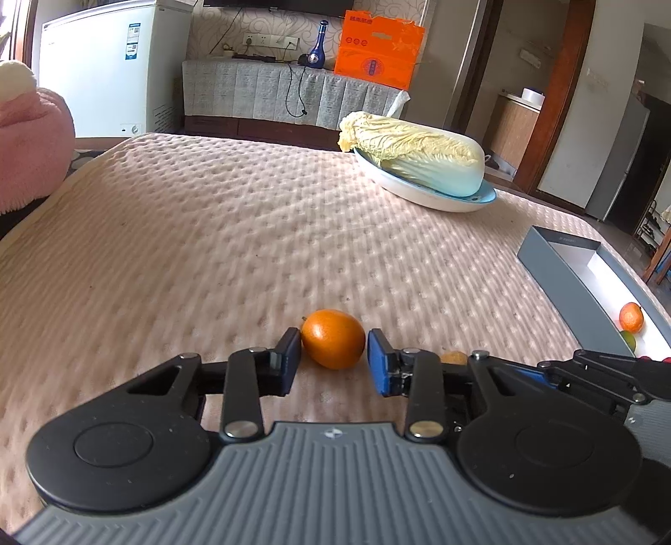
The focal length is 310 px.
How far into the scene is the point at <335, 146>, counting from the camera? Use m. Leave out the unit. 1.63
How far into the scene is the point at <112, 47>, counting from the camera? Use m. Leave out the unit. 0.95
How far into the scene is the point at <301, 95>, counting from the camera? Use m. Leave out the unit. 1.45
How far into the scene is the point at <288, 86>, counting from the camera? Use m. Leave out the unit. 1.41
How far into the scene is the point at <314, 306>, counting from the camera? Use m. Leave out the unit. 0.20
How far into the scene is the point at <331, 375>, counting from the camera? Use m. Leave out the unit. 0.16
